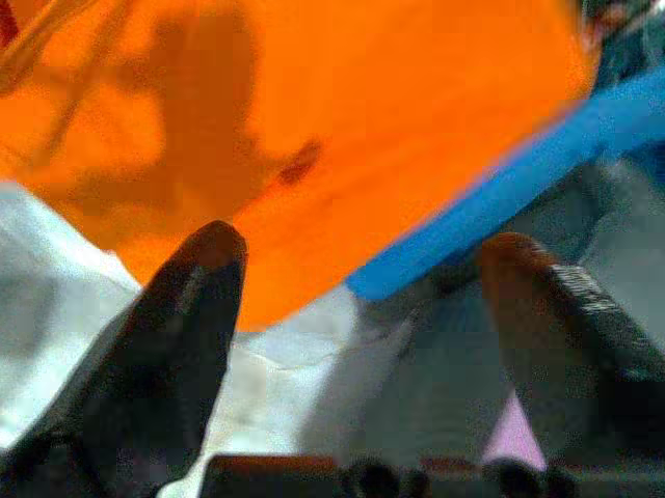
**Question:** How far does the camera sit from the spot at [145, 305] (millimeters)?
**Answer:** Its depth is about 67 mm.

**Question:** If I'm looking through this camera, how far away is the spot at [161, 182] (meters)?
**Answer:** The spot at [161, 182] sits about 0.239 m away.

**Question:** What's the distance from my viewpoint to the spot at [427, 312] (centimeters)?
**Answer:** Somewhere near 102.0 cm.

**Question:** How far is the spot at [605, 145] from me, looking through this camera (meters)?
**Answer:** Roughly 0.704 m from the viewpoint.

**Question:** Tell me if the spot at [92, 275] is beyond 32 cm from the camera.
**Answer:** yes

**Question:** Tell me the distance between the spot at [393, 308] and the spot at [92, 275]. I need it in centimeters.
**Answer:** They're about 66.0 cm apart.

